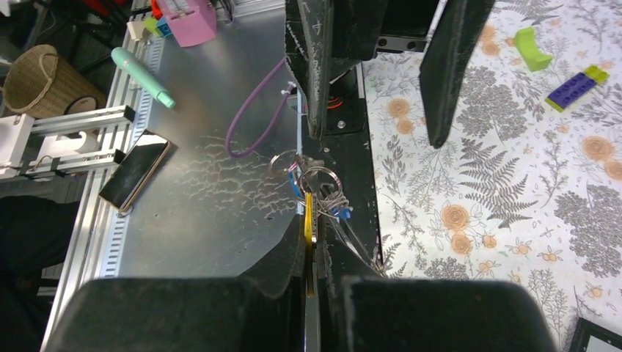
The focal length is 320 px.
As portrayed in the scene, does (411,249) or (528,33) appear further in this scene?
(528,33)

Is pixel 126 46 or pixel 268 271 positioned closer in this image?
pixel 268 271

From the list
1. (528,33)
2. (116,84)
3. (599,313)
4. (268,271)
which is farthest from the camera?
(116,84)

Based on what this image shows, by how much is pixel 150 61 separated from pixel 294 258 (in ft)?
2.720

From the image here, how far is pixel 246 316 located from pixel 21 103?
229.4 centimetres

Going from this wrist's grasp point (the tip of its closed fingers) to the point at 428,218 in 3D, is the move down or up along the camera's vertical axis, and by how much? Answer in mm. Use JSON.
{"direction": "down", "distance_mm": 41}

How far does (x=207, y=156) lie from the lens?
2.031 ft

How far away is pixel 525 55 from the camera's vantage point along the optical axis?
0.548 meters

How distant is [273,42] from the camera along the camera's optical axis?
694 mm

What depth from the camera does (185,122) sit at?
664 mm

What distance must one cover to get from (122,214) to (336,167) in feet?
1.401

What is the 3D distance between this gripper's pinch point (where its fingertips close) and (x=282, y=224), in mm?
386

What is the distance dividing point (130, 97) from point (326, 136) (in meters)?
0.486

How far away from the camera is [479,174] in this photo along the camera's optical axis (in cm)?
49.9

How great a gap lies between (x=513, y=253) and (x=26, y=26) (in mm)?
2837

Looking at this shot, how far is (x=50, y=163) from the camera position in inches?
26.59

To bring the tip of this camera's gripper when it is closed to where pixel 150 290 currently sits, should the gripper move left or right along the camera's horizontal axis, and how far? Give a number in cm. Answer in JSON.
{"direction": "left", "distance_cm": 1.6}

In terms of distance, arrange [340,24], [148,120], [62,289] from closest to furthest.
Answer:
[340,24] < [62,289] < [148,120]

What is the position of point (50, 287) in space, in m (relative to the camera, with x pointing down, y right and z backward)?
(0.295, -0.718, -0.856)

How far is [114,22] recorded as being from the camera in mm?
2068

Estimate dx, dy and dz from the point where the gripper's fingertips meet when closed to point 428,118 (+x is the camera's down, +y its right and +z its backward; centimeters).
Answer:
(-5.3, 6.6, -3.0)

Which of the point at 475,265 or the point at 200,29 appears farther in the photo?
the point at 200,29

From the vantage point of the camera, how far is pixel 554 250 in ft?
1.441

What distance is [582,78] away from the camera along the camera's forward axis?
1.633 feet

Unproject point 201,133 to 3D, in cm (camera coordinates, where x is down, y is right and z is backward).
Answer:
(-9.3, -22.9, -64.3)

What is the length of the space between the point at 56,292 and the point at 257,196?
420 millimetres

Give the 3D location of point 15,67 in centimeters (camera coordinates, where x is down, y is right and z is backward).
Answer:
(-60.2, -159.4, -168.0)
